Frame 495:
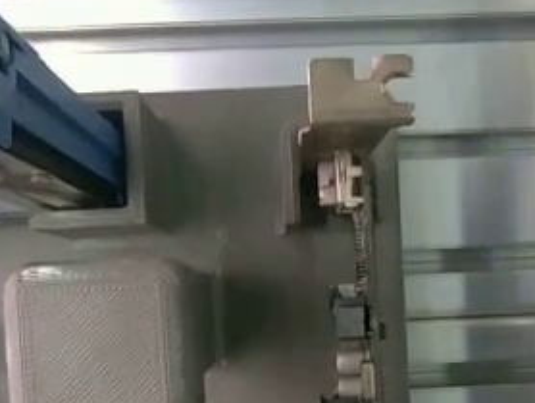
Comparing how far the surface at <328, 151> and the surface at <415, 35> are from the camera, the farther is the surface at <415, 35>.
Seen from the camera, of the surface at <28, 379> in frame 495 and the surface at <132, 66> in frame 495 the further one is the surface at <132, 66> in frame 495.
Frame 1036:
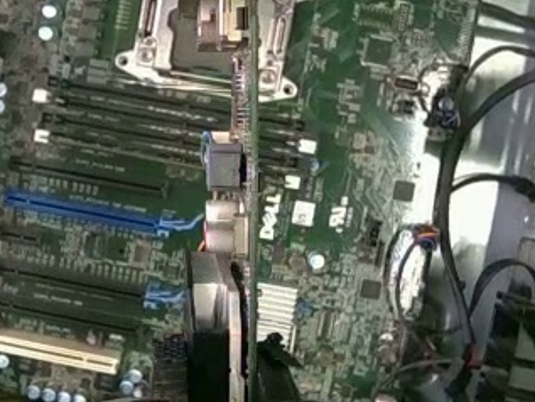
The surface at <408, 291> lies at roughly 38.9 cm from the camera.
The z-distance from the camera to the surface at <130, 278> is 37.8 cm.
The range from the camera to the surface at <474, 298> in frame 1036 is 37.0 cm.
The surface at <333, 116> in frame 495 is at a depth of 13.9 cm.
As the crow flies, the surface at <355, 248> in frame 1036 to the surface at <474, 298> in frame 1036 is 6.7 cm.
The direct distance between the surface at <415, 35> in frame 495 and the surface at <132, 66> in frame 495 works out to 9.8 cm.
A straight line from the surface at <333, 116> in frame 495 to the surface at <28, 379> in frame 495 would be 6.8 cm long.
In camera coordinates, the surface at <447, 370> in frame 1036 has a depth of 34.9 cm.
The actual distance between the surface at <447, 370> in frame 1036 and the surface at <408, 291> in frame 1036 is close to 5.3 cm.
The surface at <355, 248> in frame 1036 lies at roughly 38.4 cm from the camera.
